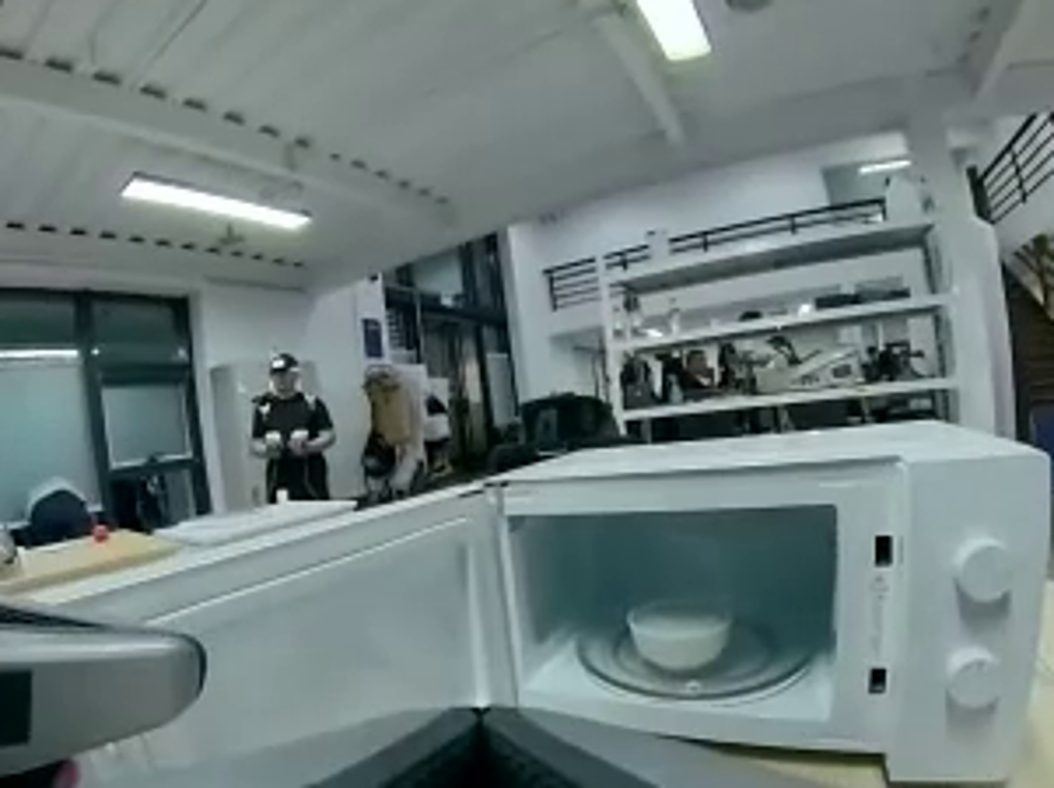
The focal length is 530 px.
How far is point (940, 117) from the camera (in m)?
2.334
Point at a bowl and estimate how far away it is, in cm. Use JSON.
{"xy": [681, 639], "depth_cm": 46.9}
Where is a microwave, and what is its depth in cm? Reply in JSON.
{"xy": [852, 583], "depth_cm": 34.6}
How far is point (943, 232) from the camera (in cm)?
241.2
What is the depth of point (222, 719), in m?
0.278
